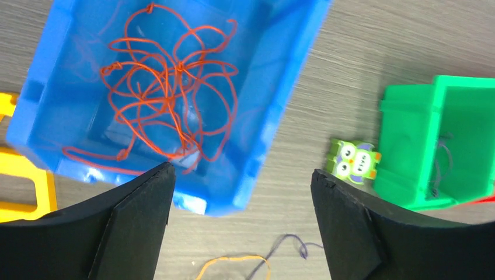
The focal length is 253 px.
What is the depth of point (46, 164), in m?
0.177
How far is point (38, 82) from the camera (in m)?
0.137
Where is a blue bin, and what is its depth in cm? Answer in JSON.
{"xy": [280, 82], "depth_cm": 17.8}
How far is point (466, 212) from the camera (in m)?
0.423
